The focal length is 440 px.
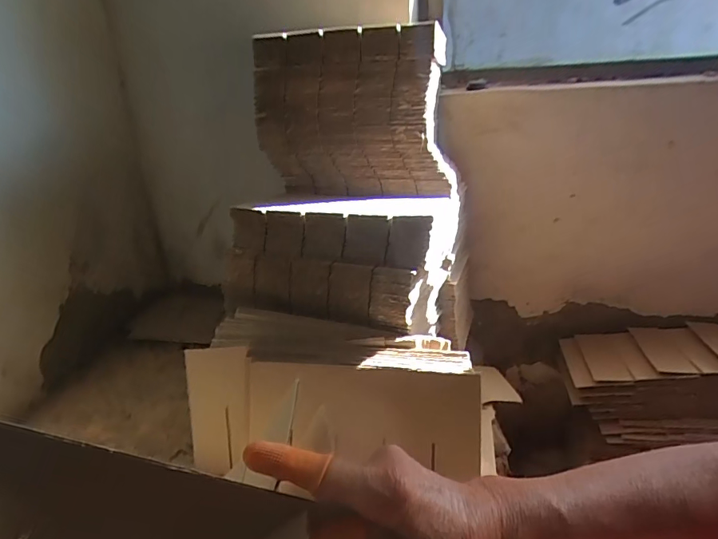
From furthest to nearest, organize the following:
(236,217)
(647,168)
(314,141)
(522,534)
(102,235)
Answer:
(102,235) → (647,168) → (314,141) → (236,217) → (522,534)

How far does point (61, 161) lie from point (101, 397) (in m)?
0.464

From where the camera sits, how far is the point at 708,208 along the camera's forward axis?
2.538 ft

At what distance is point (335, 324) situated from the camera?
57.2cm

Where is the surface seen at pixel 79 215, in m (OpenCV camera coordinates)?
(-0.570, -0.111, 0.908)

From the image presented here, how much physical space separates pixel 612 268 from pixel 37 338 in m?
1.059

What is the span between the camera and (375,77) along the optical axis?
25.73 inches

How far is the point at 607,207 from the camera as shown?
81.8 cm

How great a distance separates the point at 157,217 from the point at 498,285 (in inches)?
29.17

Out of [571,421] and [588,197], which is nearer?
[588,197]

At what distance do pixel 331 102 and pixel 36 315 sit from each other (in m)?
0.629

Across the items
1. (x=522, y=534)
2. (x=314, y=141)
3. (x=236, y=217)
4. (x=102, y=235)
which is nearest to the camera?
(x=522, y=534)

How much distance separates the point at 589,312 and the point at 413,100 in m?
0.559

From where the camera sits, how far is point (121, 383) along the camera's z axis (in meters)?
0.798

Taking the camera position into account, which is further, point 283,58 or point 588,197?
point 588,197

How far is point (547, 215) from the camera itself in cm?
84.6

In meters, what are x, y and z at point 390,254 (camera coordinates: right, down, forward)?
(0.039, -0.018, 0.537)

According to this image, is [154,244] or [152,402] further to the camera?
[154,244]

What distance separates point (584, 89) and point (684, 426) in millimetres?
578

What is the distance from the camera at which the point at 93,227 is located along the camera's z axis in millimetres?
926

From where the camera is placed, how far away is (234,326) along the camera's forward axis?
595 mm

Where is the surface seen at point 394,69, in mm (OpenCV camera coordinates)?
(50, -286, 633)

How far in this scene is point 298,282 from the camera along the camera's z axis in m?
0.579
